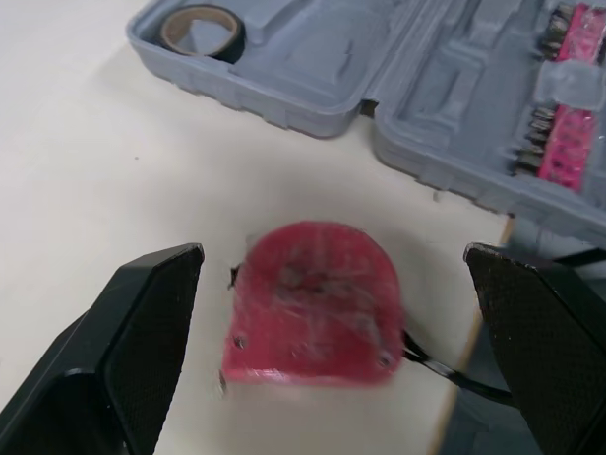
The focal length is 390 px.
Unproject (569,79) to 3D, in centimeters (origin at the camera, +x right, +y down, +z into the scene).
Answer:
(12.5, -6.9, 18.0)

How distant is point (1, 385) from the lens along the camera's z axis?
0.127 metres

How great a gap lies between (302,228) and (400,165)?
0.057 meters

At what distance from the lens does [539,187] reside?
0.146m

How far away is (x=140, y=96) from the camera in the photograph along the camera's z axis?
0.615ft

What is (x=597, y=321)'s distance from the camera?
0.206ft

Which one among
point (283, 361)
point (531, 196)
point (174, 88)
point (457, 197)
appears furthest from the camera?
point (174, 88)

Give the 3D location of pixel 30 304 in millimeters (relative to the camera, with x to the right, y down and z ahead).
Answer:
(-100, 28, 141)

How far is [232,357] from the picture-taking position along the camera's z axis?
11.6cm

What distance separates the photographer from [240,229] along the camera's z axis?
6.19 inches

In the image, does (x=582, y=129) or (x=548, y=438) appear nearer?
(x=548, y=438)

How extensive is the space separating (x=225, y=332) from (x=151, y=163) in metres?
0.082

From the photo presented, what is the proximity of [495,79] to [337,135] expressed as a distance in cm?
8.8

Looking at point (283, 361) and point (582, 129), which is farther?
point (582, 129)

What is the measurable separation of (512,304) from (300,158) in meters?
0.113

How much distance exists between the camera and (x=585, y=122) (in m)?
0.169

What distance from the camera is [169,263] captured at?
0.263 feet

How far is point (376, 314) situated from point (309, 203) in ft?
0.192

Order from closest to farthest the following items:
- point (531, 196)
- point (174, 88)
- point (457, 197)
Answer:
point (531, 196)
point (457, 197)
point (174, 88)

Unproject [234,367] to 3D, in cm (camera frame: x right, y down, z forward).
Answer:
(-2.0, 4.2, 11.5)

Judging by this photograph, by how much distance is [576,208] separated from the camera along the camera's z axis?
0.462 feet

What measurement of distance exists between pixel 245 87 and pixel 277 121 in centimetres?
2.1

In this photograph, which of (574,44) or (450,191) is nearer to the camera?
(450,191)
